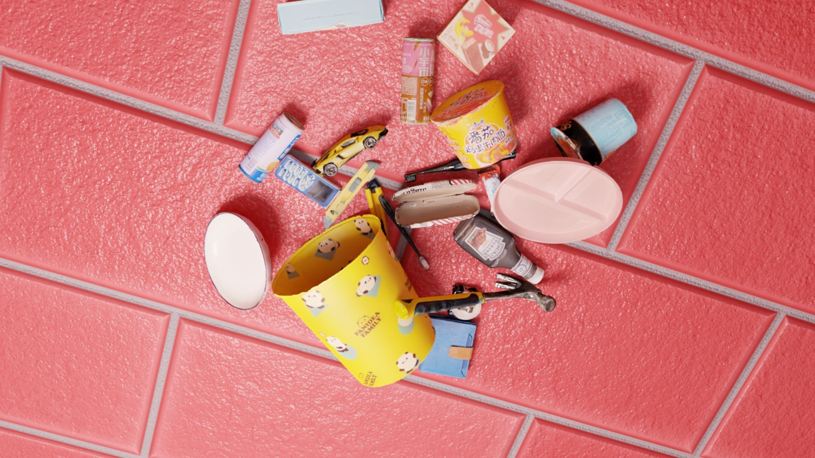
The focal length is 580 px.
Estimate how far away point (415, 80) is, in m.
1.004
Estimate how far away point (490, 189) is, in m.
1.103
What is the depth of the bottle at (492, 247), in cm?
114.8
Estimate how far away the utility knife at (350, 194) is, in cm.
112.5
